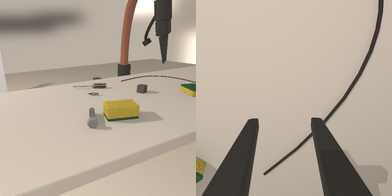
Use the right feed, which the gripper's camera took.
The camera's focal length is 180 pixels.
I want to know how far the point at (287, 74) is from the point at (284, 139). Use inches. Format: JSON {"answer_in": 4.0}
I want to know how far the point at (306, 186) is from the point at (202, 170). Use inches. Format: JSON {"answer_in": 7.5}
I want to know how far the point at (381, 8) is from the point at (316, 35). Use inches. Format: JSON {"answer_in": 2.4}
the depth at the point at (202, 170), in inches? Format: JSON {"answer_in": 9.1}
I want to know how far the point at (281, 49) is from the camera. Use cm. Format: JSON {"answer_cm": 17.9}
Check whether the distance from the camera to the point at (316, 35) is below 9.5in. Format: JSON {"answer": true}
